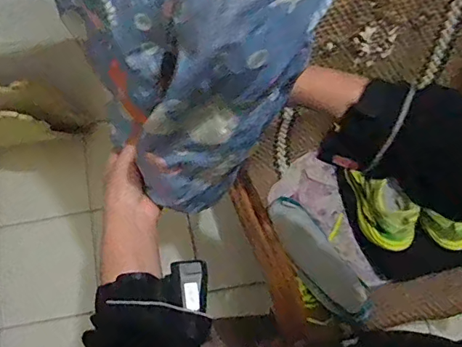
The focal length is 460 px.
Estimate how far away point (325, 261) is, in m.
0.927
